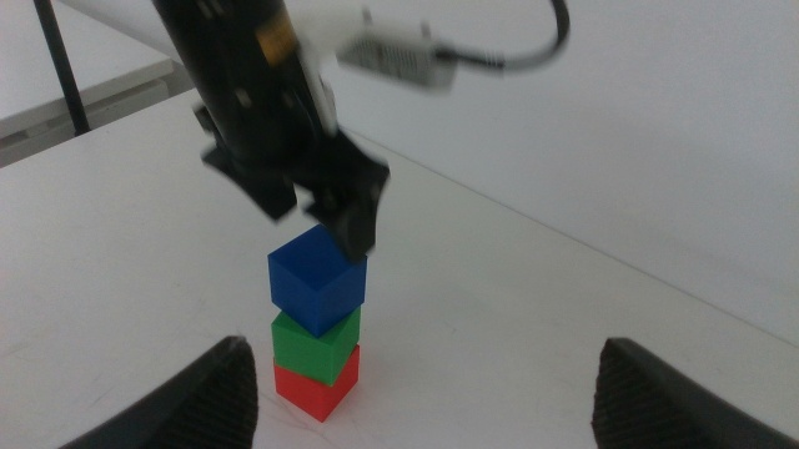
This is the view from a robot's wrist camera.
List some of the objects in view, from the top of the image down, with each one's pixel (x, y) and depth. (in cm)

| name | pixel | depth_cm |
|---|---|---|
| green cube | [322, 359] | 42.1 |
| red cube | [318, 399] | 45.2 |

